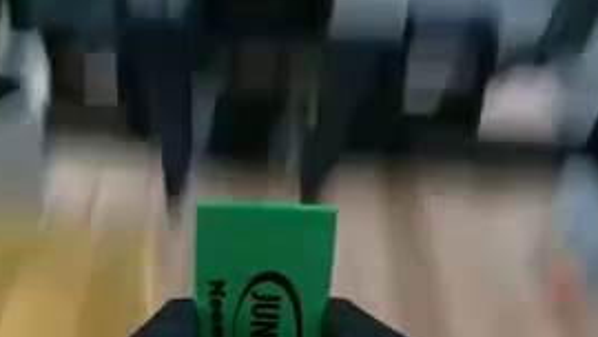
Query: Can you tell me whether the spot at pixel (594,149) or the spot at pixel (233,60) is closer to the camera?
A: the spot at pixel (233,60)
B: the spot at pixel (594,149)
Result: A: the spot at pixel (233,60)
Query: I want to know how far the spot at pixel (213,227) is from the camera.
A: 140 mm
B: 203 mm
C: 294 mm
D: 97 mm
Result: D: 97 mm
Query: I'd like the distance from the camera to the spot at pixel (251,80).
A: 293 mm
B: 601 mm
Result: A: 293 mm
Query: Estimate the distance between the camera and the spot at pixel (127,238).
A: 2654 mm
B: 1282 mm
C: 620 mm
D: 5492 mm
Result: C: 620 mm
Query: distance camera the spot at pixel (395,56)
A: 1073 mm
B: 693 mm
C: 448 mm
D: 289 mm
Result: D: 289 mm
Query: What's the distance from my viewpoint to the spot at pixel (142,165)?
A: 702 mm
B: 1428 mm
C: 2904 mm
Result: A: 702 mm
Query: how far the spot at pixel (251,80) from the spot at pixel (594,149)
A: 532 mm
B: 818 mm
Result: A: 532 mm
